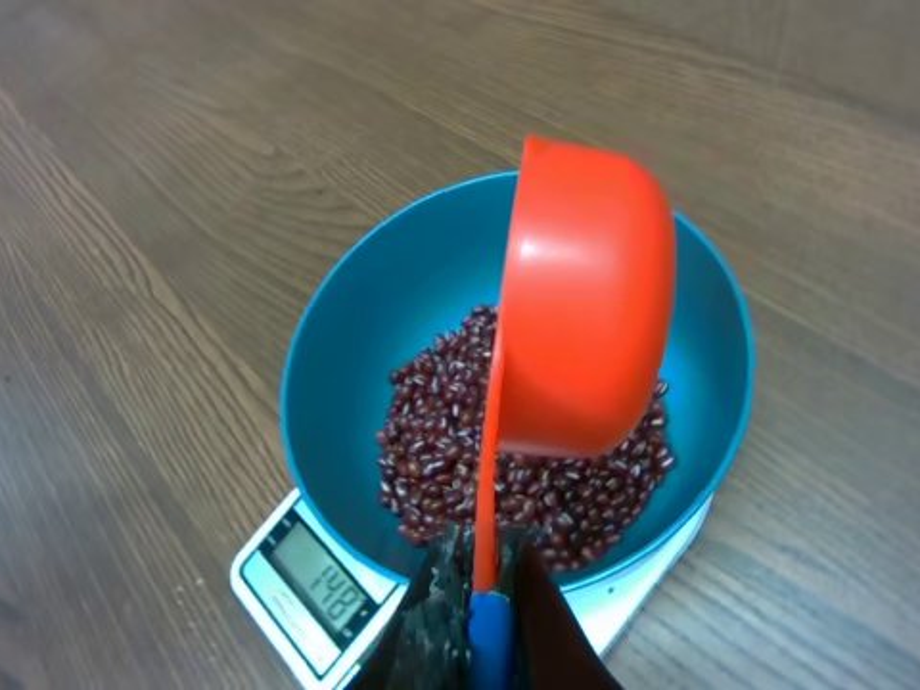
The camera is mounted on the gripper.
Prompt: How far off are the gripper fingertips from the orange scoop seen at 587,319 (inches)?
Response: 1.6 in

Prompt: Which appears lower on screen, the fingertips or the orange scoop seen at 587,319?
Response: the fingertips

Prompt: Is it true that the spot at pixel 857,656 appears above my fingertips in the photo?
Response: no

